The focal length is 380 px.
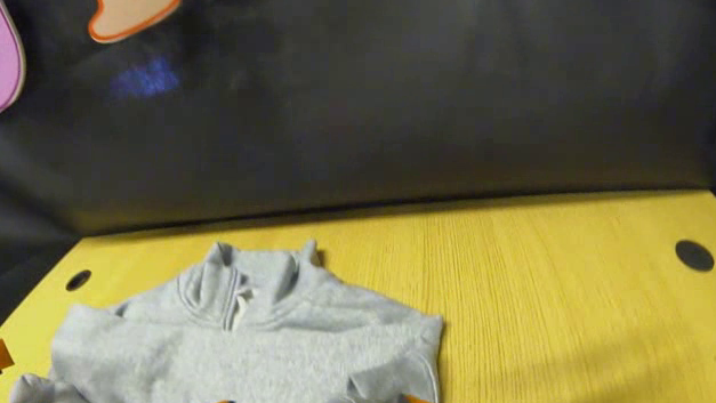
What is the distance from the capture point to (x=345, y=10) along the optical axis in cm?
31.7

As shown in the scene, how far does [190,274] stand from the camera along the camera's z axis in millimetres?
357

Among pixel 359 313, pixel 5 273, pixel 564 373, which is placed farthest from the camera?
pixel 5 273

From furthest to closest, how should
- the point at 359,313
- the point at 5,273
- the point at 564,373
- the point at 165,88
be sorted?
the point at 5,273 > the point at 165,88 > the point at 359,313 > the point at 564,373

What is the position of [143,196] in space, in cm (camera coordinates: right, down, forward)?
(-30.1, -1.7, 45.5)

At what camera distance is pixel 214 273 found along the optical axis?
0.356 metres

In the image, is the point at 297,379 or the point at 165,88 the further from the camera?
the point at 165,88

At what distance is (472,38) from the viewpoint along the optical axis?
31.8cm

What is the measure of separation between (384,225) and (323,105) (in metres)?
0.165

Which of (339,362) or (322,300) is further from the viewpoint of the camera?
(322,300)

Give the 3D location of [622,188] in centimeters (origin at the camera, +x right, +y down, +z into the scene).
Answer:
(34.5, -3.4, 38.4)

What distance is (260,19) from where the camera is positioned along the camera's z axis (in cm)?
32.4

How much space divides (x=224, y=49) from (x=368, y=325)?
1.116 feet

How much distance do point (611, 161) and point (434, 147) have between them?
223 mm

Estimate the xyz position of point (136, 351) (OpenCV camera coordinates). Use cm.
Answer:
(-18.8, 14.0, 24.5)

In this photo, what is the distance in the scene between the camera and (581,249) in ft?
1.046

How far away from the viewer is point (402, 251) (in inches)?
14.57

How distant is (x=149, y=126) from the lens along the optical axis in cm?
39.2

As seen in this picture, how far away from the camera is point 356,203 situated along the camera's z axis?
440 millimetres

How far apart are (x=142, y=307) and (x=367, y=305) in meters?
0.235

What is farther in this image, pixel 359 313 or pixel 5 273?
pixel 5 273

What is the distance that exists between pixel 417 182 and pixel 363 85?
0.445 ft

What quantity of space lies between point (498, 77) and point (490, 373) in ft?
1.005
